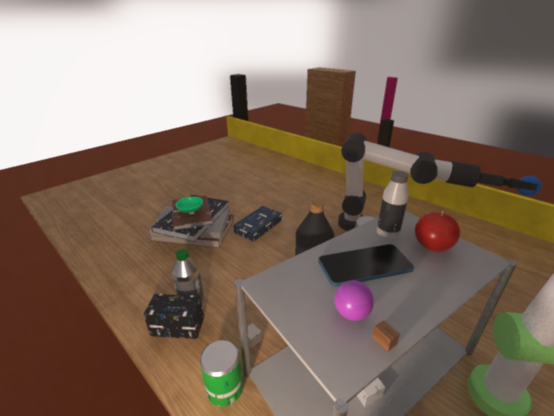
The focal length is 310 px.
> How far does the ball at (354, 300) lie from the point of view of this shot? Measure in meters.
0.434
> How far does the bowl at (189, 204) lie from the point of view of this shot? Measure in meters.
1.112
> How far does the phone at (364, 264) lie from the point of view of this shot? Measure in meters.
0.558
